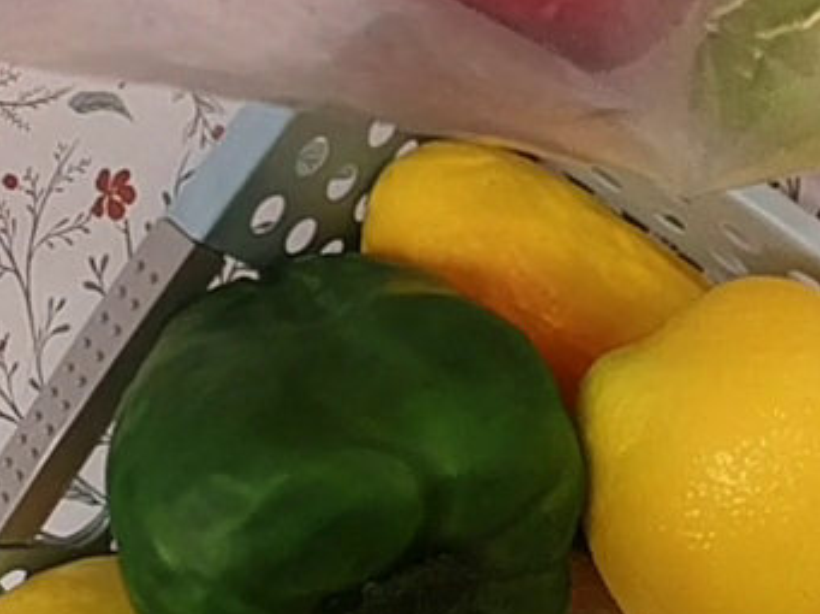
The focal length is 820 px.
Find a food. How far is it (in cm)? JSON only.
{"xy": [813, 526], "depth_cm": 8.7}
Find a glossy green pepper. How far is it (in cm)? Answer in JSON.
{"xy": [347, 477], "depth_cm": 9.7}
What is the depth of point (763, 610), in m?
0.090
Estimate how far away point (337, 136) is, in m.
0.169
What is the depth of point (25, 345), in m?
0.273
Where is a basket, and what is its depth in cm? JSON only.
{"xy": [280, 193], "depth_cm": 16.6}
